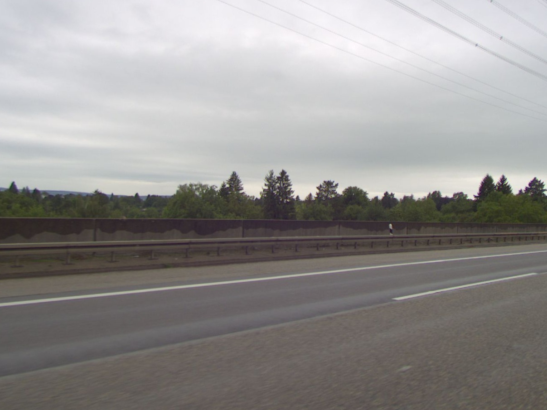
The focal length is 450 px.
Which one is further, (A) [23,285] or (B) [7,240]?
(B) [7,240]

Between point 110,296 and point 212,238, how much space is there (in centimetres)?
764

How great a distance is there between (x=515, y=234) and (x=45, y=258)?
31536 millimetres

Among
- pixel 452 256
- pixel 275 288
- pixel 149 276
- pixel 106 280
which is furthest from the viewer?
pixel 452 256

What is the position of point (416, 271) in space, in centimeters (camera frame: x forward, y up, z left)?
(1268, -182, -405)

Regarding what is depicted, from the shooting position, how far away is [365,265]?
46.8 ft

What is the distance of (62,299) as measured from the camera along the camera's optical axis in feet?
26.0

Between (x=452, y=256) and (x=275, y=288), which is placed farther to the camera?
(x=452, y=256)

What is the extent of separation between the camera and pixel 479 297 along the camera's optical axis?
28.5ft

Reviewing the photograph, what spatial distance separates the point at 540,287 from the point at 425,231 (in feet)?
57.7

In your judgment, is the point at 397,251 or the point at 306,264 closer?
the point at 306,264

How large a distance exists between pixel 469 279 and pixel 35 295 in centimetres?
961

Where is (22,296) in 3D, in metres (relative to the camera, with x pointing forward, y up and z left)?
(8.23, -1.62, 4.63)

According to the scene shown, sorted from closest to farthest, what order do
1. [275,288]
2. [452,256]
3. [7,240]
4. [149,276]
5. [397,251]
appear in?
[275,288] < [149,276] < [7,240] < [452,256] < [397,251]

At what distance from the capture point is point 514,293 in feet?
30.0

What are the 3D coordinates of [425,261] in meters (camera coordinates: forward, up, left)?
(16.19, -1.94, -5.46)

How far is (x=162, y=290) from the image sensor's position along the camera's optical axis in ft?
29.7

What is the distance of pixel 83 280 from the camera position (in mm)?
10469

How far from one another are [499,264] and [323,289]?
8780mm

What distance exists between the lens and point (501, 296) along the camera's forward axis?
8675mm

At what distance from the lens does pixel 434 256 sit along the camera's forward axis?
59.7 ft

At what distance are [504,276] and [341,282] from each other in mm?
4628

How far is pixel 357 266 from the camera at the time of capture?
1402cm
